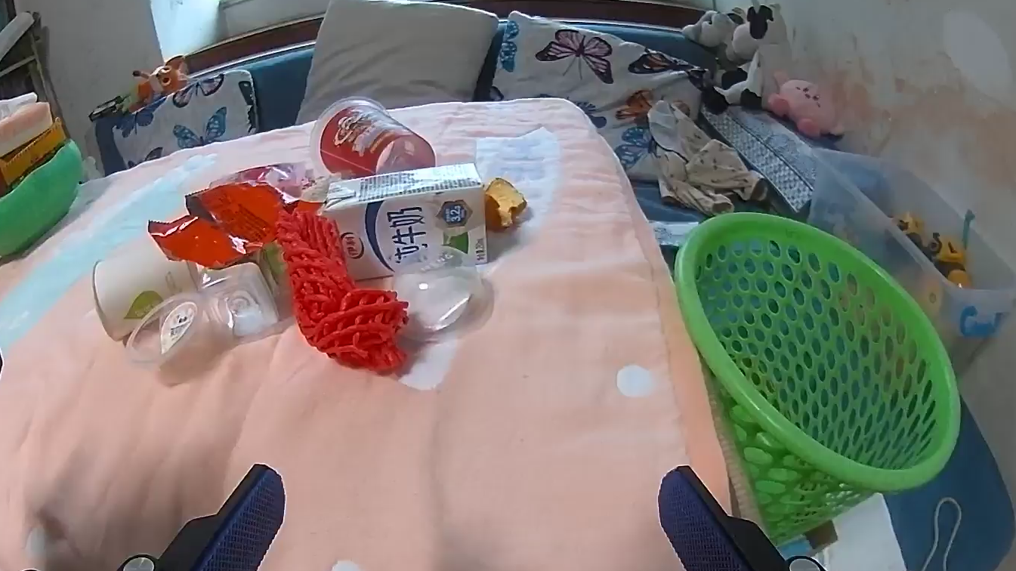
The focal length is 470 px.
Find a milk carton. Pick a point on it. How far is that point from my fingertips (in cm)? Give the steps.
Where the fingertips would meet: at (475, 466), depth: about 12.9 cm
Milk carton: at (390, 220), depth: about 29.9 cm
Ahead = object depth - fingertip depth = 29.9 - 12.9 = 17.0 cm
Right of the fingertips: about -5.5 cm
Down from the fingertips: about -11.4 cm
Distance = sqrt(ahead^2 + right^2 + down^2) = sqrt(17.0^2 + (-5.5)^2 + (-11.4)^2) = 21.2 cm
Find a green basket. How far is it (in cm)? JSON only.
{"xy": [838, 394], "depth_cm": 36.0}
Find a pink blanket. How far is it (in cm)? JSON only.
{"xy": [469, 562], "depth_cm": 18.2}
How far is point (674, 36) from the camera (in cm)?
110.2
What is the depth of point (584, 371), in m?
0.253
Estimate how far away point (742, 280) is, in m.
0.377
